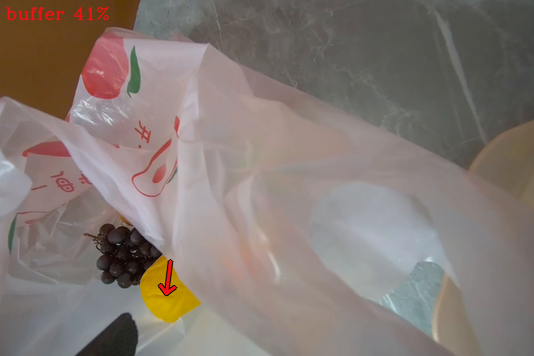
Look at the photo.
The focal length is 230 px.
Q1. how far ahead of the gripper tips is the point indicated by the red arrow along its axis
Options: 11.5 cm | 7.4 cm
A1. 11.5 cm

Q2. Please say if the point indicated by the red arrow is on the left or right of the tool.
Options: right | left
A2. left

